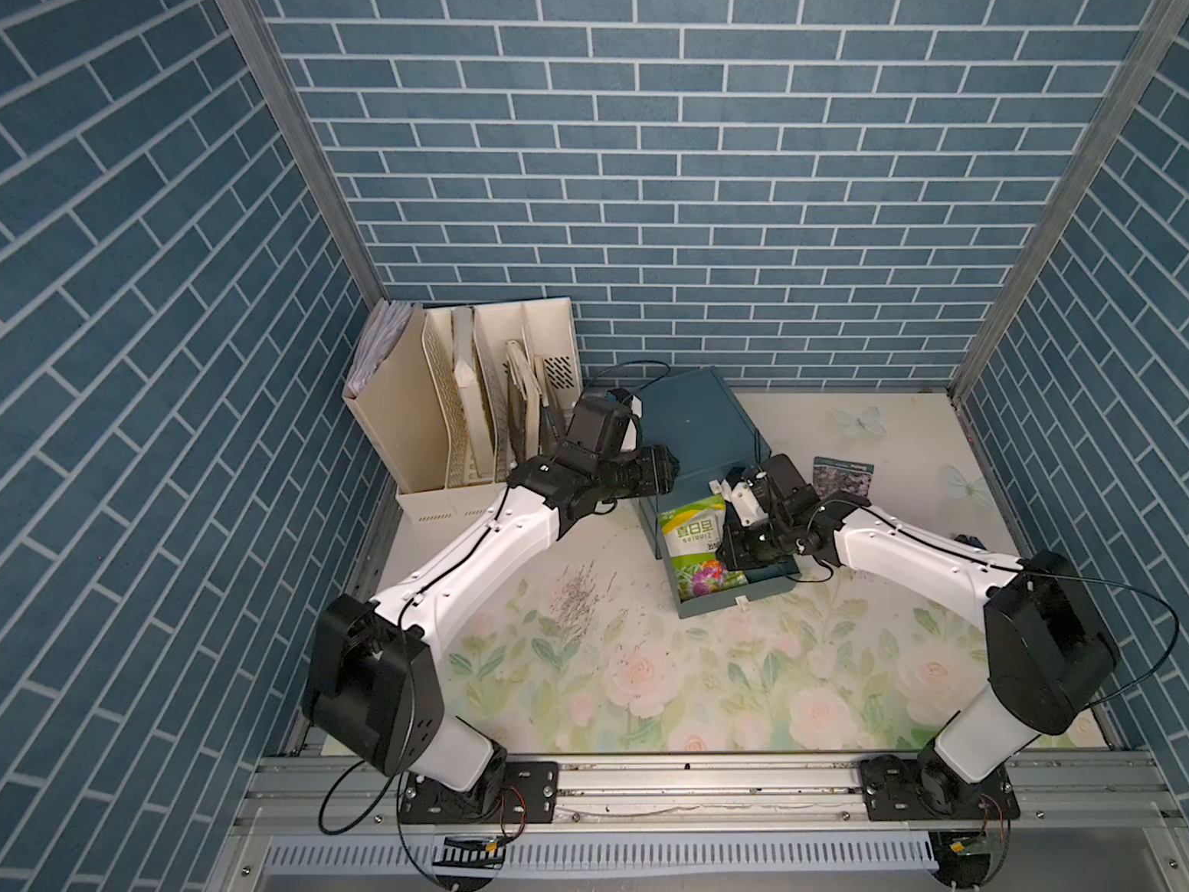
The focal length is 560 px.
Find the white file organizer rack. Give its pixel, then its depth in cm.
(515, 382), 95.9 cm
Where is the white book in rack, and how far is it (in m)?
(466, 370), 0.889 m
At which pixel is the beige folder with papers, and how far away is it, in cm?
(393, 380), 84.7 cm
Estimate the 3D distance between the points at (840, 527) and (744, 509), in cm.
21.9
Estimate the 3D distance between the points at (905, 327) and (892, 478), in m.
0.316
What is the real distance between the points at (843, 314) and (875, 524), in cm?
63.0
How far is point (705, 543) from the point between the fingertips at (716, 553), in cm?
2.4
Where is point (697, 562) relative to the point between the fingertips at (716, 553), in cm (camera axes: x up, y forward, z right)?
-1.1, -0.9, -3.0
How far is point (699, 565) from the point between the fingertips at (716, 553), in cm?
3.4
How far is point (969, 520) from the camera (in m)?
1.049
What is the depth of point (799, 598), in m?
0.936
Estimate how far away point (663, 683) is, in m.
0.851
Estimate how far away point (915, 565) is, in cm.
54.0
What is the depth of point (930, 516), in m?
1.047
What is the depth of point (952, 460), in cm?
112.8
